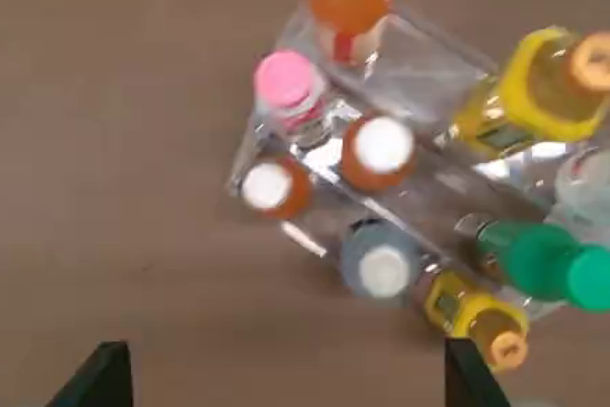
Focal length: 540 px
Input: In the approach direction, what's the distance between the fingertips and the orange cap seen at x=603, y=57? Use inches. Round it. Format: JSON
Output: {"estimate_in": 5}
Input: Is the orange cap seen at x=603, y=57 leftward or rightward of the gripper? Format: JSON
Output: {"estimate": "right"}
